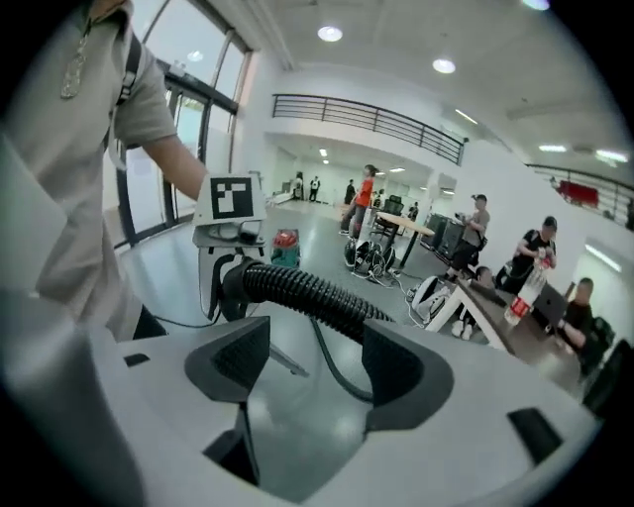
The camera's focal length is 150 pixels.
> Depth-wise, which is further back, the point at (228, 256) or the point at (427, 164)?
point at (427, 164)
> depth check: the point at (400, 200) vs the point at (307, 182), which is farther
point at (307, 182)
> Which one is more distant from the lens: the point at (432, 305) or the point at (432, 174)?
point at (432, 174)
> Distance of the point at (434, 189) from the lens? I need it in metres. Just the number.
3.46
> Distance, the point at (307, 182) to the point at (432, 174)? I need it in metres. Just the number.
5.21
